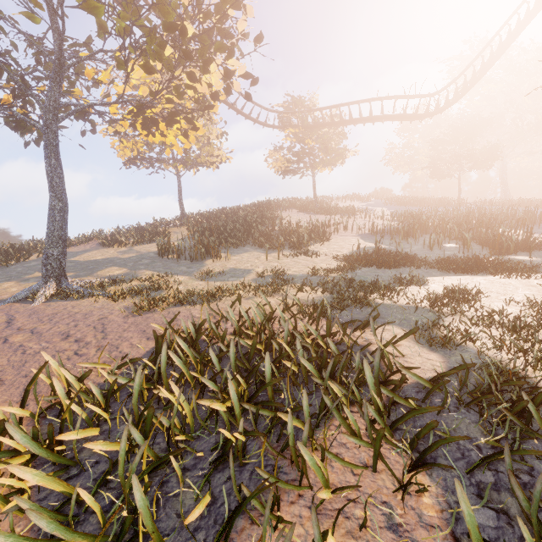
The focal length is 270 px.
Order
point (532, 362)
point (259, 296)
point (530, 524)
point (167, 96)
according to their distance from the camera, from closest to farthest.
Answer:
1. point (530, 524)
2. point (532, 362)
3. point (259, 296)
4. point (167, 96)

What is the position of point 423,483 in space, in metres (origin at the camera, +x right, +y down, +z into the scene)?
(1.42, 1.99, 2.53)

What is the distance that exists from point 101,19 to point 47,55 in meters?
3.31

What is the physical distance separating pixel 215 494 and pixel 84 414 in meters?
1.91

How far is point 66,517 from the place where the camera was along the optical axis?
238cm

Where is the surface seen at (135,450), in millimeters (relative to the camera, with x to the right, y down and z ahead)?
(-1603, 2112, 3195)

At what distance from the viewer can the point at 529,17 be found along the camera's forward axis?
67.5ft

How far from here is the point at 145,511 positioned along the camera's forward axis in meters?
2.10

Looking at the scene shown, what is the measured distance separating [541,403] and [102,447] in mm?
5354

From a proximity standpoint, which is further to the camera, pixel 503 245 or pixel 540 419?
pixel 503 245

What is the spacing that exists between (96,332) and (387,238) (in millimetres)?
17031

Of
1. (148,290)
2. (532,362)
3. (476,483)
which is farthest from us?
(148,290)

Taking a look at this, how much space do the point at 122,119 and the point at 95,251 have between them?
30.5 ft

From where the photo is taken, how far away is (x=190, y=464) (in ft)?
9.97

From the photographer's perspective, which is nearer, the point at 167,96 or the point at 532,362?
the point at 532,362

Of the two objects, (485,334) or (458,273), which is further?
(458,273)

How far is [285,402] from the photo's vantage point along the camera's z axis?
4023 millimetres

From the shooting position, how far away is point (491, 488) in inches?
106

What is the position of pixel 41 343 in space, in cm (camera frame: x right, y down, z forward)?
(-532, 167, 627)

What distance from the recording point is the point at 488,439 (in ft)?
10.3

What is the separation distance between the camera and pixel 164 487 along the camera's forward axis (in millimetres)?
2787

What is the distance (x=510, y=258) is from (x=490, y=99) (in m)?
46.3

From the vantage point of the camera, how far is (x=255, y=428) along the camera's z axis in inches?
129
